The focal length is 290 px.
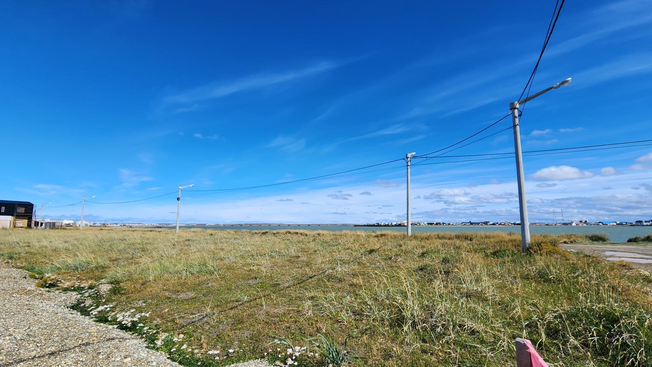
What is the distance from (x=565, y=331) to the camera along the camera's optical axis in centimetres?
530

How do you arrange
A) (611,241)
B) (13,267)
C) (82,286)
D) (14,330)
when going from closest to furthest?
(14,330), (82,286), (13,267), (611,241)

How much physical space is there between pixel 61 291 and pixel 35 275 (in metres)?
3.95

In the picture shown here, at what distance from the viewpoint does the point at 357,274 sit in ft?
34.2

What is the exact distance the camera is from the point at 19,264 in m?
15.3

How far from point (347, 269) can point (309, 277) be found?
5.38 ft

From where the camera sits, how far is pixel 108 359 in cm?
490

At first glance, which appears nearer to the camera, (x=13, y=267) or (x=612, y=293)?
(x=612, y=293)

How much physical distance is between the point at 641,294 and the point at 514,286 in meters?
2.50

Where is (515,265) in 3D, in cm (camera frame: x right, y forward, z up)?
(668, 1025, -289)

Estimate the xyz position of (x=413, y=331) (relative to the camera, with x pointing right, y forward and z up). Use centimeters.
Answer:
(170, 562, -285)

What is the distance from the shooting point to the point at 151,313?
7.30m

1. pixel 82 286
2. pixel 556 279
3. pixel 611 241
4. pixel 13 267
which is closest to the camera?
pixel 556 279

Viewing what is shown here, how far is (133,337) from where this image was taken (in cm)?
591

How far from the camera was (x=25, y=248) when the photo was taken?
71.2 feet

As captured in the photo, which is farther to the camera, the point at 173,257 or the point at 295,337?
the point at 173,257

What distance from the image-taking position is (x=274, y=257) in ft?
48.1

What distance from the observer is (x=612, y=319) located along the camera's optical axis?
538cm

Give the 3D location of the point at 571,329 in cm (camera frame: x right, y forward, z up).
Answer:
(448, 531, -266)

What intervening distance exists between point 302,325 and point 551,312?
5.15 metres

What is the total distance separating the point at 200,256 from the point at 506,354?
1423cm

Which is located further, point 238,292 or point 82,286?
point 82,286

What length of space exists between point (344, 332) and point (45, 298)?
31.6 ft
